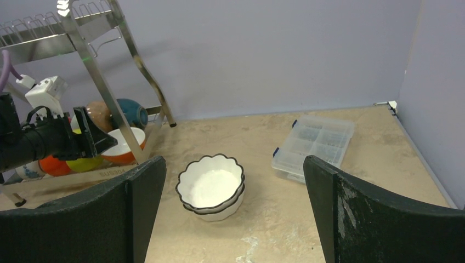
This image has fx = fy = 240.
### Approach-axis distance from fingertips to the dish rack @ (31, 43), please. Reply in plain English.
Moving straight along its axis, the tool tip reaches the level of the dish rack @ (31, 43) after 27.5 cm.

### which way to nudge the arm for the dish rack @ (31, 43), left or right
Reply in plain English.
With respect to the fingers, the dish rack @ (31, 43) is located on the left.

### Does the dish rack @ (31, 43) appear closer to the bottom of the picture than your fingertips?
No.

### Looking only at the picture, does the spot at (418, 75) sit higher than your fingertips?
Yes.

